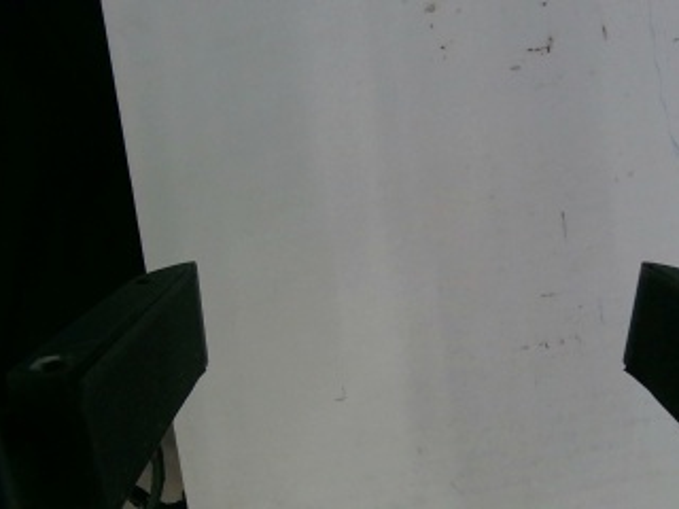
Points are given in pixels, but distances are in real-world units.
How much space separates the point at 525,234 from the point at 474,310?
0.051 metres

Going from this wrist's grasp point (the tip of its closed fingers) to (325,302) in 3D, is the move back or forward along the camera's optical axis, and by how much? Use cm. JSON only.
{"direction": "forward", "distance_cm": 15.2}

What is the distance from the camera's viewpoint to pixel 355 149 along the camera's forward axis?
258 mm

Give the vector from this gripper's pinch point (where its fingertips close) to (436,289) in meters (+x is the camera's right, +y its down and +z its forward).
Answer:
(0.037, 0.013, 0.144)

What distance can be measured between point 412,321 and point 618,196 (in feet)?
0.434

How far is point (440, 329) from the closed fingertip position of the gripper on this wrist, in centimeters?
15.4

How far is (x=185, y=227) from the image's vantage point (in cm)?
27.2

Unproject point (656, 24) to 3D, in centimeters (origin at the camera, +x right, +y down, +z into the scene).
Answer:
(17.2, -12.5, 23.6)

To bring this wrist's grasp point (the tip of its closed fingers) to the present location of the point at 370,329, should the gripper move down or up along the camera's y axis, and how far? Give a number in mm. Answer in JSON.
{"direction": "down", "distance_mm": 36}

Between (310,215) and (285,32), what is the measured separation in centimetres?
10.3

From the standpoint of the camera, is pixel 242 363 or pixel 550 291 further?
pixel 242 363

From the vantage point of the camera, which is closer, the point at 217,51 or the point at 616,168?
the point at 616,168

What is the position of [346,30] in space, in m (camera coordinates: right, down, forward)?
(0.004, -0.125, 0.257)

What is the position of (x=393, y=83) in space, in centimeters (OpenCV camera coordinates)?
(3.0, -9.5, 25.4)

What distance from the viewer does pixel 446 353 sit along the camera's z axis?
256 millimetres

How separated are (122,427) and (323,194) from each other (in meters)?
0.202

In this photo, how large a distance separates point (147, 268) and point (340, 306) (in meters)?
0.114

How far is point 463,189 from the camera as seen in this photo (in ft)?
0.826

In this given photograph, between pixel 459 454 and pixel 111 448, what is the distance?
0.232 m

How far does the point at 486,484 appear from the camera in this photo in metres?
0.255

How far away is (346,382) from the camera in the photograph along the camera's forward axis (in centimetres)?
26.4

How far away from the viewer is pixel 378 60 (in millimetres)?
255

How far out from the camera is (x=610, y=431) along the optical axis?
0.806 ft

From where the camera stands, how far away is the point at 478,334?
25.3 centimetres
